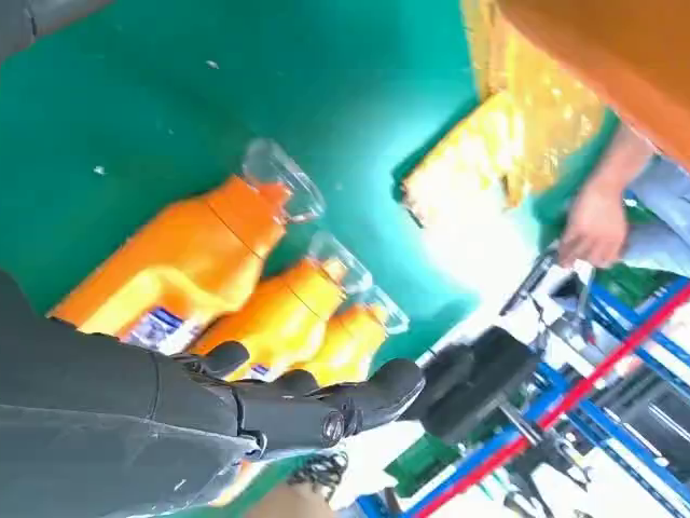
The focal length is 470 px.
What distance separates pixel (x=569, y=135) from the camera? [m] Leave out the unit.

0.576

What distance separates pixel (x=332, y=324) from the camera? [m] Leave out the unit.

0.476

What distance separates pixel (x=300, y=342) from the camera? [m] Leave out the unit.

0.371

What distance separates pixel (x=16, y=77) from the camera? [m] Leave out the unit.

0.194

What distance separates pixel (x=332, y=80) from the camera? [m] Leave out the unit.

0.306

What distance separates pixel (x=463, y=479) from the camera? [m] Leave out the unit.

2.281

